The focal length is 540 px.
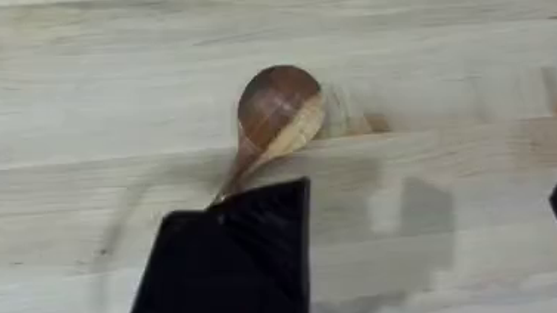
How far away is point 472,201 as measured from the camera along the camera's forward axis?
464mm

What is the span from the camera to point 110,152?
46.1 cm

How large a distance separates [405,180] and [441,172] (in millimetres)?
33

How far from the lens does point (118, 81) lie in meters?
0.466

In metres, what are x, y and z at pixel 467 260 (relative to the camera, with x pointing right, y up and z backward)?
(0.165, -0.090, -0.459)

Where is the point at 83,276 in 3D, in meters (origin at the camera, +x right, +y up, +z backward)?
(-0.159, -0.098, -0.452)

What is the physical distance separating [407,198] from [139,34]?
0.889 ft

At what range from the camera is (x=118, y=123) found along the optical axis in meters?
0.463

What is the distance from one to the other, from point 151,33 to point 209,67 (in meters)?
0.057

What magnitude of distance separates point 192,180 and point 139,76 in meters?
0.101

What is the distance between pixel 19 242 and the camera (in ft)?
1.486

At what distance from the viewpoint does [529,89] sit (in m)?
0.474

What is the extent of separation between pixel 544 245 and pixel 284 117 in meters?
0.255

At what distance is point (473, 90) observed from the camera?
0.472 metres

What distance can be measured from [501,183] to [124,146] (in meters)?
0.328

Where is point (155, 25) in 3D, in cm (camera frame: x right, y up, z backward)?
(-10.5, 11.3, -47.1)

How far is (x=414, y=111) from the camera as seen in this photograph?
47.0 centimetres

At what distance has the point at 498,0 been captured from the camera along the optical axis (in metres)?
0.480
